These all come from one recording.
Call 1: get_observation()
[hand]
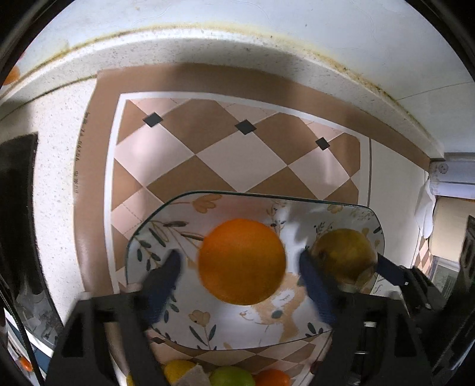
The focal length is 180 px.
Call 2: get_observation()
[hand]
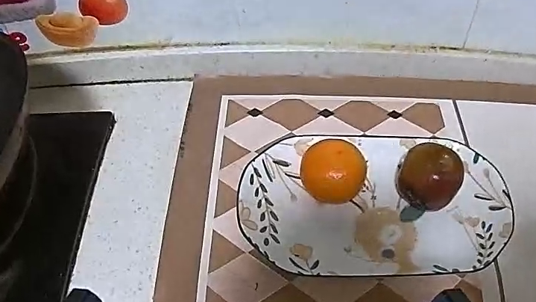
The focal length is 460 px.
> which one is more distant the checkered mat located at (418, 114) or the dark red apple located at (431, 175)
The checkered mat.
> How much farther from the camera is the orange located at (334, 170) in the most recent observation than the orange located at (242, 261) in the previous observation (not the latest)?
0.317m.
